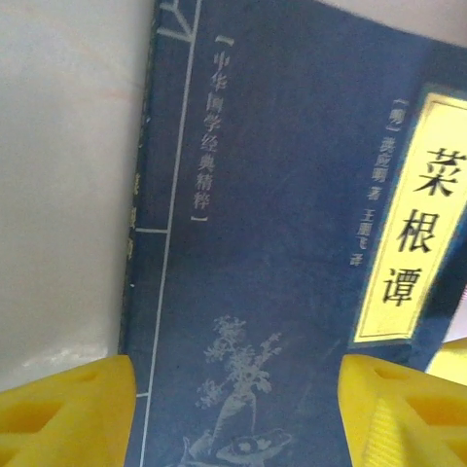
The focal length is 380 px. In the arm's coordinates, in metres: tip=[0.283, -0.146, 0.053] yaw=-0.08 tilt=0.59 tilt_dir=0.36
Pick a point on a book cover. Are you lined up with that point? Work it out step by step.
Book cover: at (332, 156)
Where the gripper would land: (194, 333)
Offset right in the image ≈ 0.043 m
Offset up in the image ≈ 0.051 m
Image right, in the arm's axes = (cos(yaw), sin(yaw)) = (cos(-0.08), sin(-0.08)) = (0.997, -0.080)
Image up, in the arm's axes = (-sin(yaw), cos(yaw)) = (0.080, 0.997)
Move = offset right × image right + offset up × image up = 0.043 × (0.997, -0.080) + 0.051 × (0.080, 0.997) = (0.047, 0.047) m
New position = tip + move = (0.283, -0.146) + (0.047, 0.047) = (0.330, -0.099) m
Distance to move = √(0.047² + 0.047²) = 0.066 m
Lined up (within 0.02 m)? 0.066 ≥ 0.02, so no
